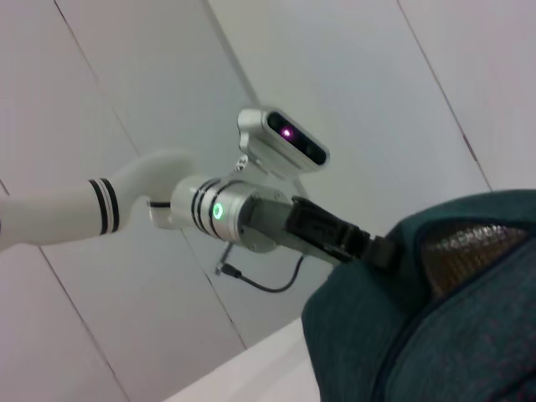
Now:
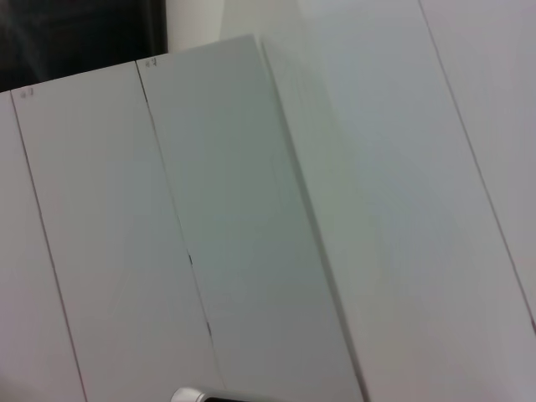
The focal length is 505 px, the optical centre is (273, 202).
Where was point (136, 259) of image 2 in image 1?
[89, 171]
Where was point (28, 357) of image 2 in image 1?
[8, 283]
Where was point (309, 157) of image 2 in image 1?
[239, 34]
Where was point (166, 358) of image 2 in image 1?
[143, 257]
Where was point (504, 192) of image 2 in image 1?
[422, 17]
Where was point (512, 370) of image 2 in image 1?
[450, 184]
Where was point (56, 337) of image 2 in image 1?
[31, 259]
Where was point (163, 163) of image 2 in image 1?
[92, 69]
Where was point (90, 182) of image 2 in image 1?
[21, 103]
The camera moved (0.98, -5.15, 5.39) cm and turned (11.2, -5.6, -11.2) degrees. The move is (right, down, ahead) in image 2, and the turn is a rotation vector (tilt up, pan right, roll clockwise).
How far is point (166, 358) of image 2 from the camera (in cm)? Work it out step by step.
In image 1: (143, 257)
Lens distortion: small
Without the rotation = (143, 257) rotated by (-11.2, 5.6, 11.2) degrees = (173, 335)
Parallax in y = 335 - 358 = -23 px
Pixels from centre = 335 - 202 = 133 px
Depth = (focal length · move down - pixels from centre · move ahead) / parallax = (505 · (-5.15) - 133 · 5.39) / (-23) = (-2600.75 - 716.87) / (-23) = -3317.62 / (-23) = 144.2 cm
